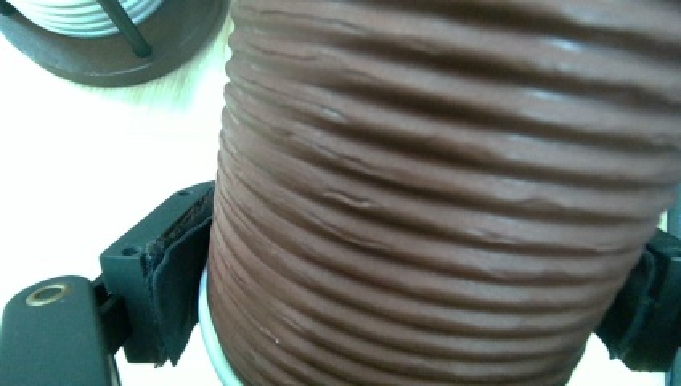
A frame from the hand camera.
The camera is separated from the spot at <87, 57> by 16.2 cm.
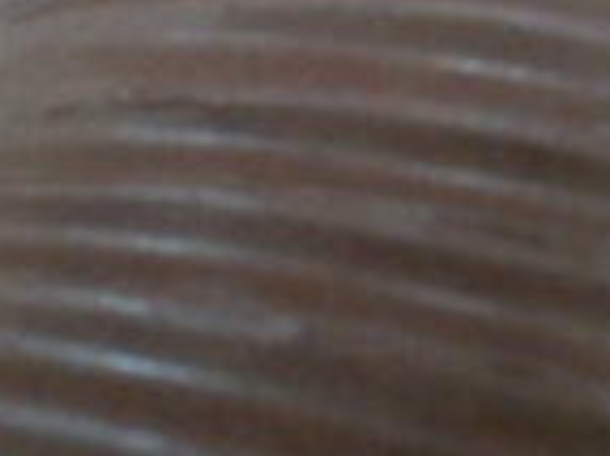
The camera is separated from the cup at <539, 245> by 5.0 cm.
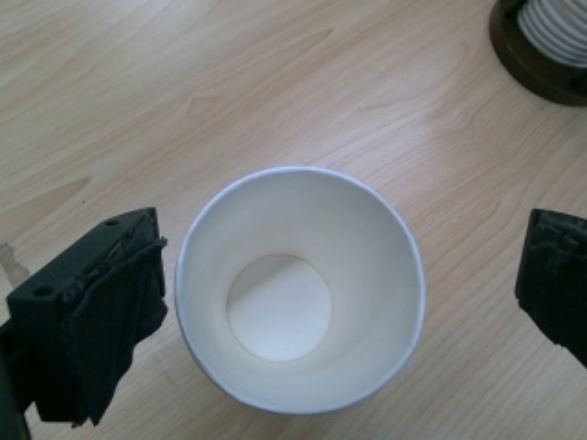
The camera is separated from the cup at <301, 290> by 20.6 cm.
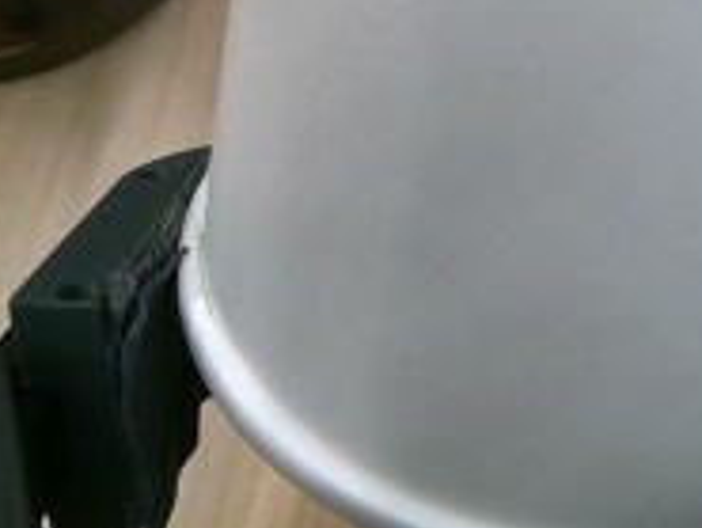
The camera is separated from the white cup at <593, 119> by 5.3 cm.
